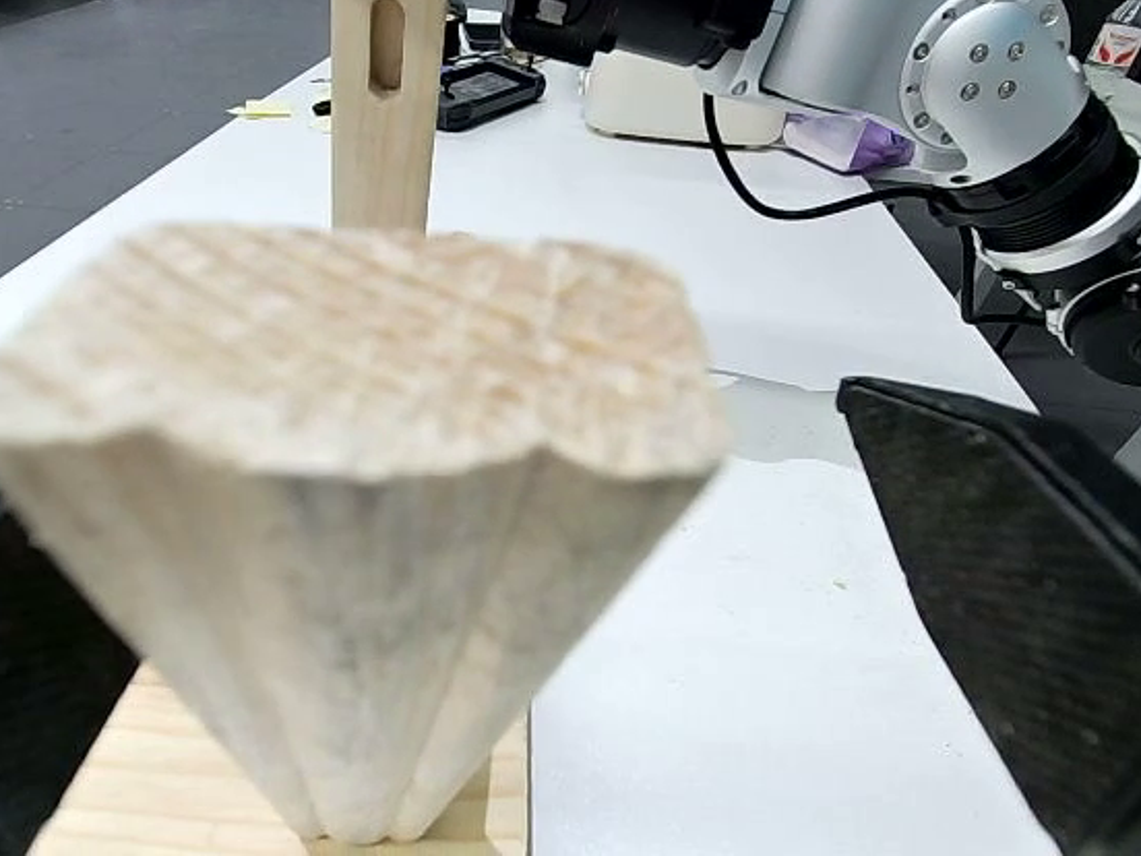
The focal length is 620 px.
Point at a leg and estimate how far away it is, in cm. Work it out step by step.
Location: (389, 3)
Edge pixels: (334, 79), (437, 82)
Size in the image = √((437 - 334)² + (82 - 79)²) = 103 px
True size ≈ 2.8 cm
Distance = focal length · true size / size in the image = 620 · 2.8 / 103 = 16.9 cm
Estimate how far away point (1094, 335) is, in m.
0.288
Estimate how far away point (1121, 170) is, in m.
0.254
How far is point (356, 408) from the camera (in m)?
0.045
